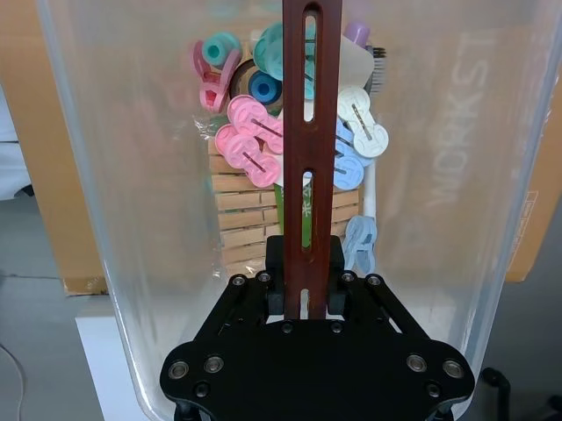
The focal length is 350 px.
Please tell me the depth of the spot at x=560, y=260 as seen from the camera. The z-distance from the camera to the spot at x=560, y=260 is 42.4 in.
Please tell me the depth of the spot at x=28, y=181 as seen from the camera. The z-distance from the camera to the spot at x=28, y=181 is 26.3 in.
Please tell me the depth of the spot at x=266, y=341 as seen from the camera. The z-distance from the camera to the spot at x=266, y=341 is 4.6 in.
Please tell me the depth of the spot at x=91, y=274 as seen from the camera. The z-distance from the camera to the spot at x=91, y=274 is 17.8 in.
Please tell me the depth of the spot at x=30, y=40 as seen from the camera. The z-distance from the camera to the spot at x=30, y=40 is 13.2 in.
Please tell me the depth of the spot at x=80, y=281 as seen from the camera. The z-distance from the camera to the spot at x=80, y=281 is 17.9 in.
